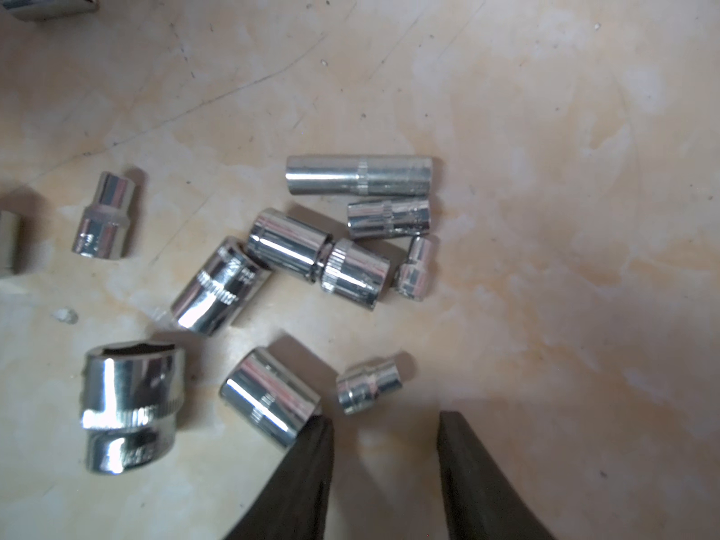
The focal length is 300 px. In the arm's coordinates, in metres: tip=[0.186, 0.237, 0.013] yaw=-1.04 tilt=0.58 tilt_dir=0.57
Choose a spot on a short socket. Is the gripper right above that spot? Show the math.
Short socket: pixel (370, 383)
Going straight down, the gripper lands at: (383, 429)
Error right in the image ≈ -0.004 m
Error up in the image ≈ 0.015 m
Image right, in the arm's axes = (cos(yaw), sin(yaw)) = (cos(-1.04), sin(-1.04)) = (0.506, -0.862)
Image up, in the arm's axes = (-sin(yaw), cos(yaw)) = (0.862, 0.506)
Move = error right × image right + error up × image up = -0.004 × (0.506, -0.862) + 0.015 × (0.862, 0.506) = (0.011, 0.011) m
Goal = tip + move = (0.186, 0.237) + (0.011, 0.011) = (0.197, 0.248) m
Distance to move = √(0.011² + 0.011²) = 0.016 m
Lined up (within 0.02 m)? 0.016 < 0.02, so yes
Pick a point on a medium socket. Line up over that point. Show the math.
Medium socket: pixel (274, 398)
Going straight down, the gripper lands at: (383, 429)
Error right in the image ≈ -0.032 m
Error up in the image ≈ 0.012 m
Image right, in the arm's axes = (cos(yaw), sin(yaw)) = (cos(-1.04), sin(-1.04)) = (0.506, -0.862)
Image up, in the arm's axes = (-sin(yaw), cos(yaw)) = (0.862, 0.506)
Move = error right × image right + error up × image up = -0.032 × (0.506, -0.862) + 0.012 × (0.862, 0.506) = (-0.006, 0.034) m
Goal = tip + move = (0.186, 0.237) + (-0.006, 0.034) = (0.180, 0.271) m
Distance to move = √((-0.006)² + 0.034²) = 0.035 m
Lined up already (within 0.02 m)? 0.035 ≥ 0.02, so no
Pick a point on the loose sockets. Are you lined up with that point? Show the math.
Loose sockets: pixel (317, 258)
Going straight down, the gripper lands at: (383, 429)
Error right in the image ≈ -0.020 m
Error up in the image ≈ 0.051 m
Image right, in the arm's axes = (cos(yaw), sin(yaw)) = (cos(-1.04), sin(-1.04)) = (0.506, -0.862)
Image up, in the arm's axes = (-sin(yaw), cos(yaw)) = (0.862, 0.506)
Move = error right × image right + error up × image up = -0.020 × (0.506, -0.862) + 0.051 × (0.862, 0.506) = (0.034, 0.043) m
Goal = tip + move = (0.186, 0.237) + (0.034, 0.043) = (0.220, 0.280) m
Distance to move = √(0.034² + 0.043²) = 0.055 m
Lined up (within 0.02 m)? 0.055 ≥ 0.02, so no
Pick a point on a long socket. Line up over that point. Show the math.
Long socket: pixel (357, 175)
Going straight down, the gripper lands at: (383, 429)
Error right in the image ≈ -0.008 m
Error up in the image ≈ 0.077 m
Image right, in the arm's axes = (cos(yaw), sin(yaw)) = (cos(-1.04), sin(-1.04)) = (0.506, -0.862)
Image up, in the arm's axes = (-sin(yaw), cos(yaw)) = (0.862, 0.506)
Move = error right × image right + error up × image up = -0.008 × (0.506, -0.862) + 0.077 × (0.862, 0.506) = (0.062, 0.046) m
Goal = tip + move = (0.186, 0.237) + (0.062, 0.046) = (0.248, 0.283) m
Distance to move = √(0.062² + 0.046²) = 0.077 m
Lined up already (within 0.02 m)? 0.077 ≥ 0.02, so no
